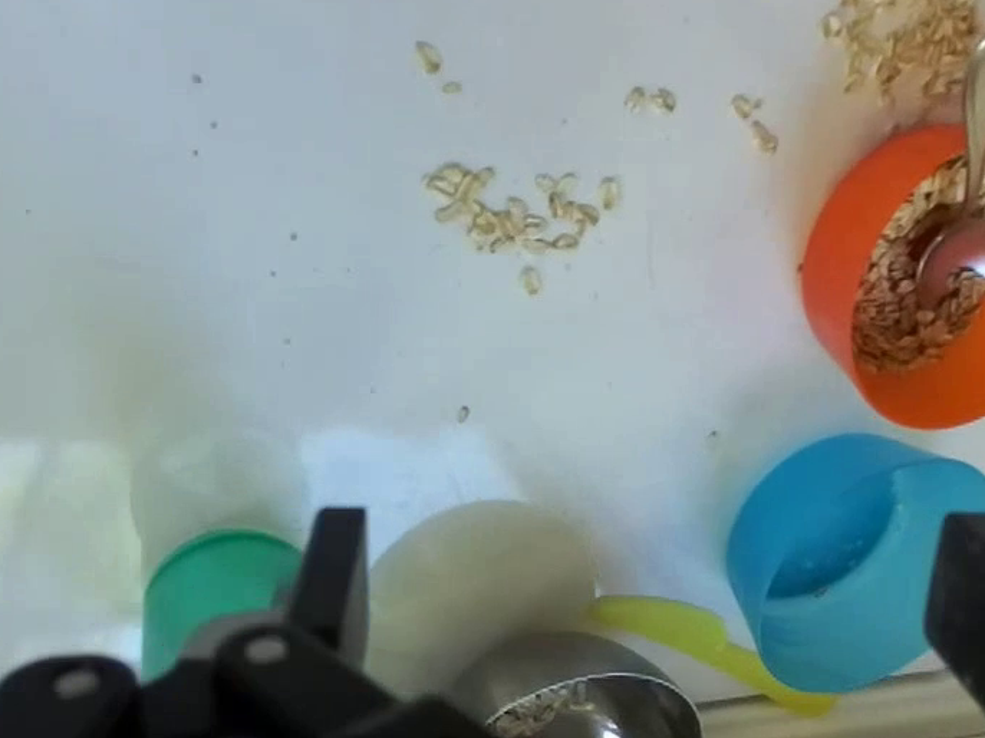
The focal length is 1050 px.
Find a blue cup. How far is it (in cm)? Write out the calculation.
Location: (832, 540)
Edges: (780, 680), (905, 444)
Size in the image = sqrt((905 - 780)^2 + (680 - 444)^2) = 267 px
True size: about 11.6 cm
Distance from the camera = focal length * true size / size in the image = 1050 * 11.6 / 267 = 45.6 cm
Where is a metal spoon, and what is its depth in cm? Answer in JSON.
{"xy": [952, 239], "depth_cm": 40.9}
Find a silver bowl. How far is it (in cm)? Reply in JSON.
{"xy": [576, 734], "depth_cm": 46.9}
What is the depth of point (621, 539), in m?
0.446
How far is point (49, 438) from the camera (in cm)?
35.2
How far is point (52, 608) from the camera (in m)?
0.381
